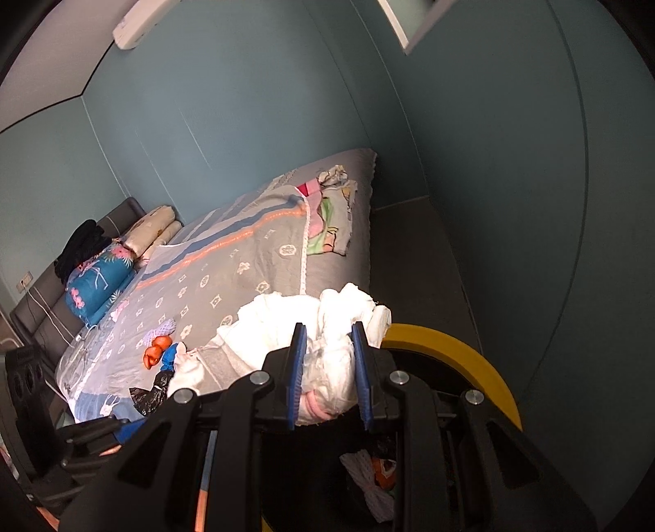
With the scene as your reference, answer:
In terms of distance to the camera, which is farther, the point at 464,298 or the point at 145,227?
the point at 145,227

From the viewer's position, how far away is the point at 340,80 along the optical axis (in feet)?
4.147

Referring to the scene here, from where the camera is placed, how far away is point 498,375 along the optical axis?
16.7 centimetres

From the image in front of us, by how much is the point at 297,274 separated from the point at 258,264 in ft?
0.523

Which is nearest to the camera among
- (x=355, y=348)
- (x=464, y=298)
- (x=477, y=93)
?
(x=355, y=348)

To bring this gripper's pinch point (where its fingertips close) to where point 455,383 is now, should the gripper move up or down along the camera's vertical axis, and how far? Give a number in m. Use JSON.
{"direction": "down", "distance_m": 0.081}

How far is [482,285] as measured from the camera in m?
0.628

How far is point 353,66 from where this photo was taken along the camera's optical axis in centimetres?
118.9

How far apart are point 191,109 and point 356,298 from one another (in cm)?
210.5

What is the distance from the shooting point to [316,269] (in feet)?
1.830

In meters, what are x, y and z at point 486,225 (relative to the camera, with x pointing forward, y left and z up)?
(0.480, -0.352, 0.089)

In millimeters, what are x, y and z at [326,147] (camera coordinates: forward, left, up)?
(1567, 23, 797)

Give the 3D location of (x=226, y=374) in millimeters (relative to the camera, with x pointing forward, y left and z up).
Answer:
(113, 53, -56)

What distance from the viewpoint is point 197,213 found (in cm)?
207.2

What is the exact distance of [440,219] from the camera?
134.1 cm

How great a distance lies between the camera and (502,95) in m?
0.199

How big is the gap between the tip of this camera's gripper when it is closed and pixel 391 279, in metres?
1.074

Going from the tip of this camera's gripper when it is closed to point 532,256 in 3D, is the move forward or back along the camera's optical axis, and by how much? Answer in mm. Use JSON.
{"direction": "forward", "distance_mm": 142}

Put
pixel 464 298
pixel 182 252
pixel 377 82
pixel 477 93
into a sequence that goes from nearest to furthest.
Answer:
pixel 477 93
pixel 464 298
pixel 182 252
pixel 377 82

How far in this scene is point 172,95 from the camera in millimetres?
1386

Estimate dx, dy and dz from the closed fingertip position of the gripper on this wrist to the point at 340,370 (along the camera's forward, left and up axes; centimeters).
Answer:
(-2.6, -0.4, -0.9)

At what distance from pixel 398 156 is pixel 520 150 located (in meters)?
1.444

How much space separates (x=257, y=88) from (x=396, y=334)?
177.0 cm

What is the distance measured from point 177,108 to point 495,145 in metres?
2.178

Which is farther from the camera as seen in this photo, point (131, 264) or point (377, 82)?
point (131, 264)

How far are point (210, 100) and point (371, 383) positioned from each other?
2052 mm

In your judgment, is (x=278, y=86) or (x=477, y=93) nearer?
(x=477, y=93)
